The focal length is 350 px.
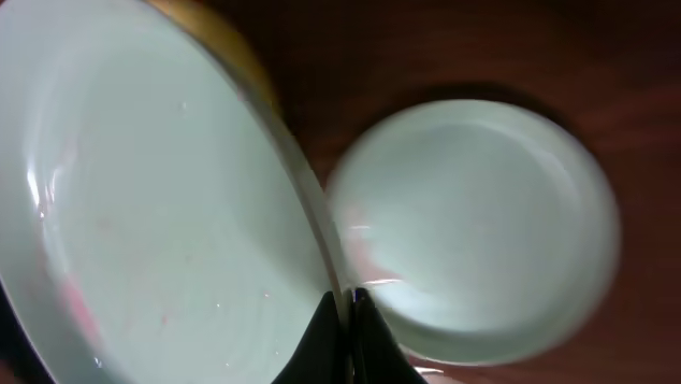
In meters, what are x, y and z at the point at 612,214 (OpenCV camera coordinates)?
(0.181, 0.015, 0.232)

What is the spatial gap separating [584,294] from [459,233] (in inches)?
3.56

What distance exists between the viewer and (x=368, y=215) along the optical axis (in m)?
0.260

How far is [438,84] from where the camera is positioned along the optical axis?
246mm

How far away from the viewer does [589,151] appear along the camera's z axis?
0.759ft

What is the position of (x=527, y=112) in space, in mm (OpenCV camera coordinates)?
(123, -52, 228)

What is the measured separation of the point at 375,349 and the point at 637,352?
281 millimetres

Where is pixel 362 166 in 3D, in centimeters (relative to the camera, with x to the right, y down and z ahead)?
(1.6, -1.9, 25.6)

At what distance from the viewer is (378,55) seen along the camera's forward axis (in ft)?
0.825

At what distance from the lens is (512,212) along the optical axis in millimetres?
240

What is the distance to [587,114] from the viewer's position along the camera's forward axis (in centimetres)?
22.9

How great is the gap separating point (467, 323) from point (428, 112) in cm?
15.6

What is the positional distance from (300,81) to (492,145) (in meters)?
0.147

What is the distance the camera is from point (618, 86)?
0.223 m

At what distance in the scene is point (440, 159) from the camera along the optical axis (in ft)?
0.797

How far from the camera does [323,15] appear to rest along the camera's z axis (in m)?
0.256

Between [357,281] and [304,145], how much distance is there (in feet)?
0.370

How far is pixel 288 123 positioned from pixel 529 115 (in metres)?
0.170
